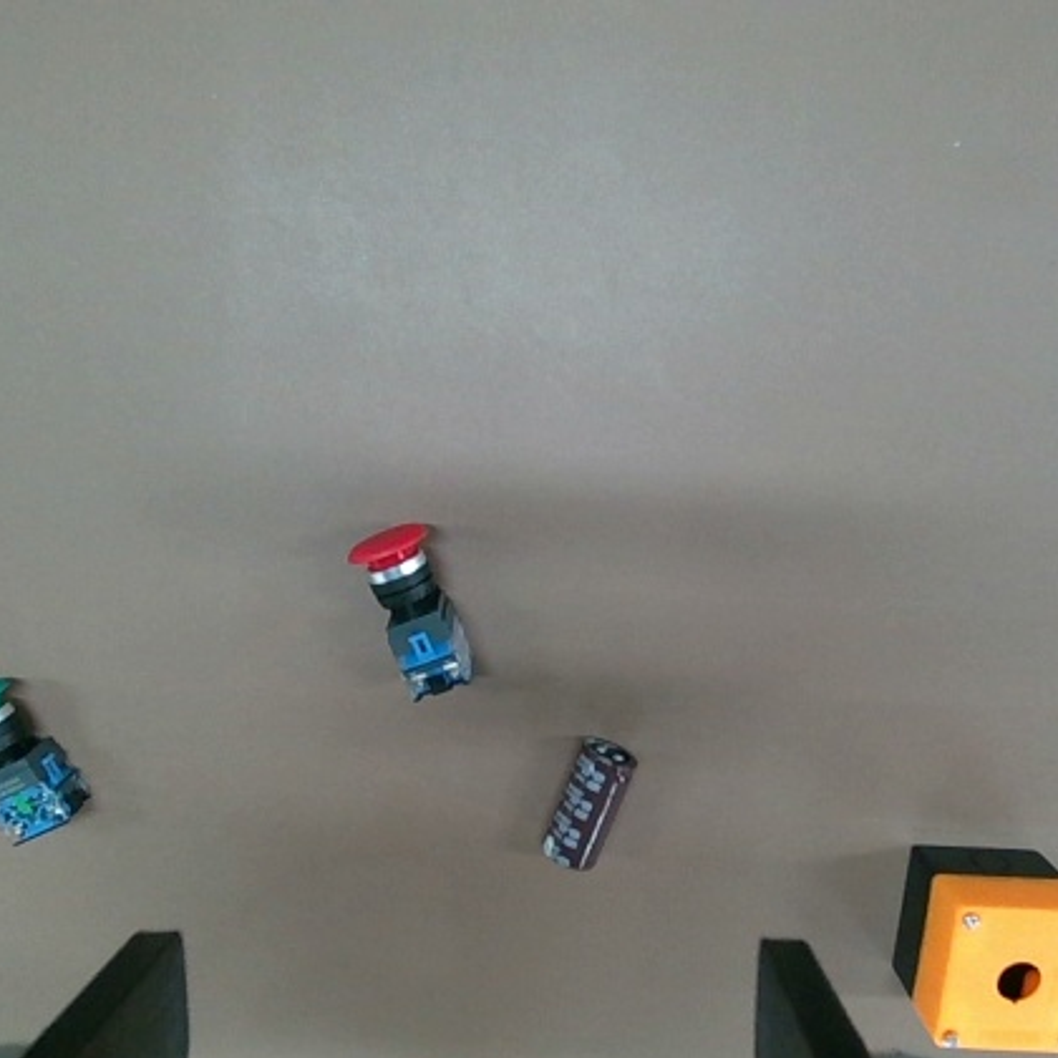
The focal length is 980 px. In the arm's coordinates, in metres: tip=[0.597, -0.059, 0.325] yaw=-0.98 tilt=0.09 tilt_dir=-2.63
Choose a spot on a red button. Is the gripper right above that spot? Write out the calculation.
Red button: pixel (391, 547)
Where the gripper would land: (521, 591)
Error right in the picture ≈ -0.059 m
Error up in the picture ≈ 0.027 m
Picture right, in the arm's axes = (cos(yaw), sin(yaw)) = (cos(-0.98), sin(-0.98)) = (0.557, -0.830)
Picture up, in the arm's axes = (-sin(yaw), cos(yaw)) = (0.830, 0.557)
Move = error right × picture right + error up × picture up = -0.059 × (0.557, -0.830) + 0.027 × (0.830, 0.557) = (-0.010, 0.064) m
New position = tip + move = (0.597, -0.059) + (-0.010, 0.064) = (0.587, 0.005) m
Length of the move = √((-0.010)² + 0.064²) = 0.065 m
Lined up (within 0.02 m)? 0.065 ≥ 0.02, so no
